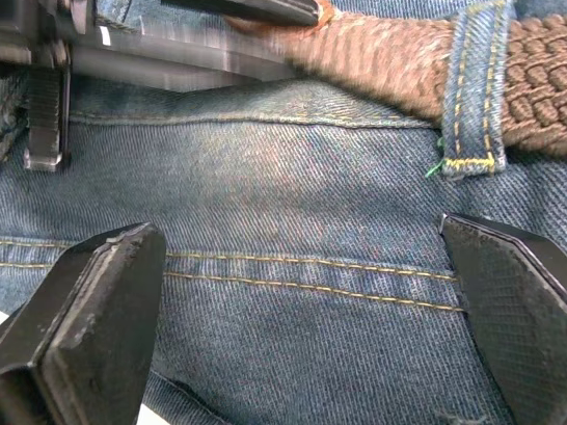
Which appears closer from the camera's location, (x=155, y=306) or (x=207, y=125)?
(x=155, y=306)

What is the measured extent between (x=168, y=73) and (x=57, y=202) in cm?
5.6

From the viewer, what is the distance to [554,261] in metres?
0.070

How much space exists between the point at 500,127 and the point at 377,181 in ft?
0.098

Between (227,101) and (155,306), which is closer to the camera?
(155,306)

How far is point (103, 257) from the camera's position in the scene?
73mm

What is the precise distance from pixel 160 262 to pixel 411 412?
0.217 feet

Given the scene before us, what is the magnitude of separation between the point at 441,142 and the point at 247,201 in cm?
5.2

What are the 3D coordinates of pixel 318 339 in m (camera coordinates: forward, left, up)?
(0.102, -0.009, -0.032)

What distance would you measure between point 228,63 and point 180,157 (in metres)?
0.031

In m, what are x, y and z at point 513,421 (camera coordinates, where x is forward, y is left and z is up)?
(0.080, -0.045, -0.041)

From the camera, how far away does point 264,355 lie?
0.103 metres

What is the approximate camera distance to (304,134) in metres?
0.111

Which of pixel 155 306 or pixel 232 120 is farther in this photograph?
pixel 232 120

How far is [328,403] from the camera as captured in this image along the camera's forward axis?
98 mm

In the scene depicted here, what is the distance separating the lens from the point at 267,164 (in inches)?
4.34

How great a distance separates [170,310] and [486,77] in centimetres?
9.8

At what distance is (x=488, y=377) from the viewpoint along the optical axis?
0.290ft

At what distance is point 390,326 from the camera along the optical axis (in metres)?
0.097

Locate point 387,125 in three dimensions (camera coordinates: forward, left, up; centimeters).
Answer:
(10.6, -2.7, 2.3)

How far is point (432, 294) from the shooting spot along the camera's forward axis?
98mm
